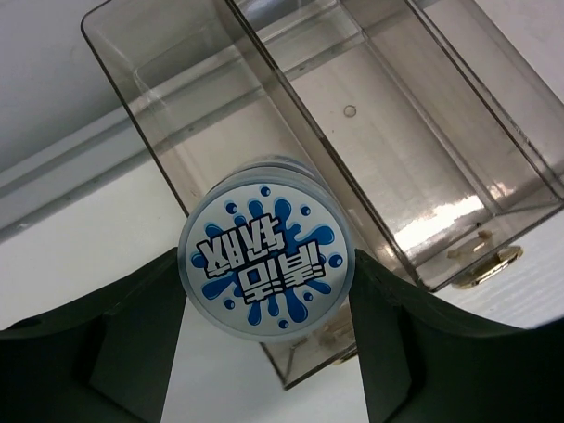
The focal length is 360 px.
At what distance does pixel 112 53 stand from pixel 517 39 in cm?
26.7

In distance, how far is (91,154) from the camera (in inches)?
10.43

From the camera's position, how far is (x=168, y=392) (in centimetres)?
22.7

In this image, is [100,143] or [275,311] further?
[100,143]

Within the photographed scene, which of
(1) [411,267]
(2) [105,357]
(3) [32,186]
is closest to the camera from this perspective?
(2) [105,357]

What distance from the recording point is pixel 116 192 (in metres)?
0.249

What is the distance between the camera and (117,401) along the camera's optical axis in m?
0.084

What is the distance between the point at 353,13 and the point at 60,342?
0.271 meters

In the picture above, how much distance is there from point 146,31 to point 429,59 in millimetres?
190

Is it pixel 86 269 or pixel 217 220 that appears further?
pixel 86 269

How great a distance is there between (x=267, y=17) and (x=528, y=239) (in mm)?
235

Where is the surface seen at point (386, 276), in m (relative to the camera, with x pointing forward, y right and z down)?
(0.107, 0.031, 0.019)

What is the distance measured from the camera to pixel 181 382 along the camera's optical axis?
22.7 cm

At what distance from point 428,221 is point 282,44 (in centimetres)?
15.9

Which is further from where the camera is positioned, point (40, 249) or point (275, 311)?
point (40, 249)

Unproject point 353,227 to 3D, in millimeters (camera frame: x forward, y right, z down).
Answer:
(232, 46, 10)

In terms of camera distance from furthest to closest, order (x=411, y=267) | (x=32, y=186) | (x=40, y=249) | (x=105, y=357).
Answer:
(x=32, y=186) > (x=40, y=249) > (x=411, y=267) > (x=105, y=357)

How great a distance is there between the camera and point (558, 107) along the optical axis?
0.236 metres

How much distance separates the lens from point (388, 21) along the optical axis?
0.254 metres

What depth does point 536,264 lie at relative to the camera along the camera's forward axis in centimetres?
22.3

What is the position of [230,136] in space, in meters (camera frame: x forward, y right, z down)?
(0.250, -0.035, -0.051)

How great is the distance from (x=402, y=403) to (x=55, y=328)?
0.073m

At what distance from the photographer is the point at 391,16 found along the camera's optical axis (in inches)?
10.04
